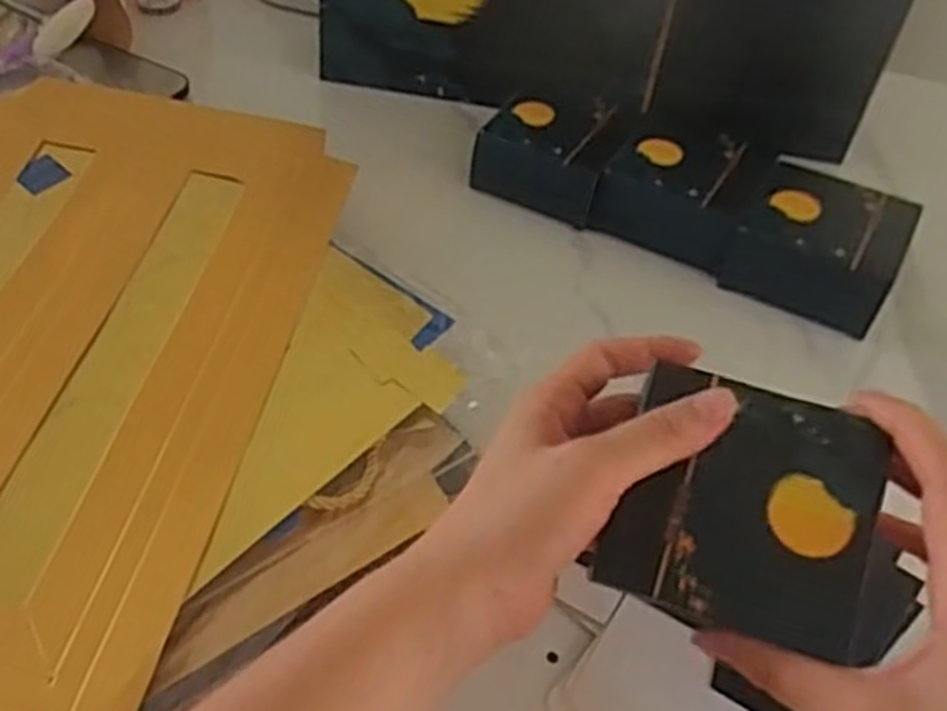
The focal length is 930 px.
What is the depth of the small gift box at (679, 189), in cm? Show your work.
Edges: (603, 171), (737, 222)
Actual size ≈ 9.1 cm
Size in the image = √((737 − 603)² + (222 − 171)²) = 143 px
Distance from the camera = focal length × actual size / size in the image = 930 × 9.1 / 143 = 59.2 cm
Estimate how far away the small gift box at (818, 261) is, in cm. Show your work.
Edges: (739, 212), (898, 274)
Actual size ≈ 10.2 cm
Size in the image = √((898 − 739)² + (274 − 212)²) = 171 px
Distance from the camera = focal length × actual size / size in the image = 930 × 10.2 / 171 = 55.5 cm
